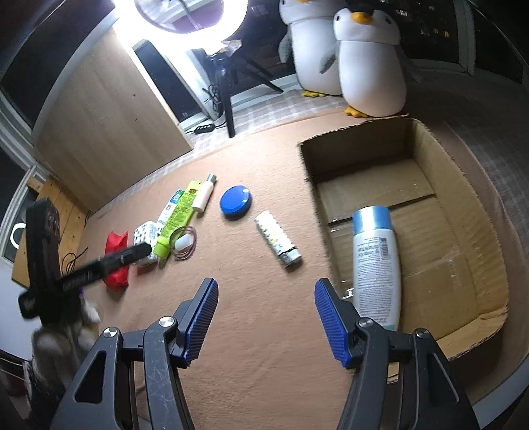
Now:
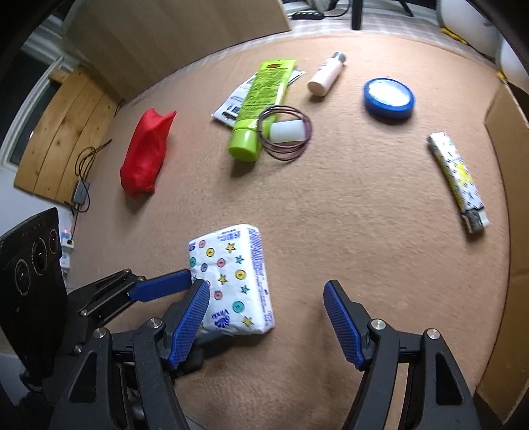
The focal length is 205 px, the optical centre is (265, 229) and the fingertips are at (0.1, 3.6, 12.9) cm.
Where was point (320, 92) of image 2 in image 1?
[200, 210]
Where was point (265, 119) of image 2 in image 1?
[173, 238]
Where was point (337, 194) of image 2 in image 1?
[210, 271]
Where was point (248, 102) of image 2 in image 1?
[166, 224]
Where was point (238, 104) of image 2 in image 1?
[162, 226]
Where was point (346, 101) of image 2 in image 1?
[214, 211]
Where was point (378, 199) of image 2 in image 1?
[229, 268]
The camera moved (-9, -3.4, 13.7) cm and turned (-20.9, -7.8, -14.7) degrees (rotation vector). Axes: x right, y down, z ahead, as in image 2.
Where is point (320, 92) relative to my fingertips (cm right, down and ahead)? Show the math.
Match in image 1: (200, 210)
Lens distortion: too large to triangulate
Estimated depth ≈ 15.5 cm
Right of the camera ≈ 5.1 cm
Down from the camera ≈ -12.8 cm
From the fingertips = (right, down, depth) − fingertips = (5.1, -12.8, 15.5) − (0.1, 3.6, 12.9) = (5.0, -16.4, 2.6) cm
Would the fingertips close on that exact spot? no
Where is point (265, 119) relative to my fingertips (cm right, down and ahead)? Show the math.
Match in image 1: (173, 238)
Lens distortion: too large to triangulate
Estimated depth ≈ 16.5 cm
Right of the camera ≈ 0.0 cm
Down from the camera ≈ -9.9 cm
From the fingertips = (right, down, depth) − fingertips = (0.0, -9.9, 16.5) − (0.1, 3.6, 12.9) = (-0.1, -13.5, 3.6) cm
Would the fingertips close on that exact spot? no
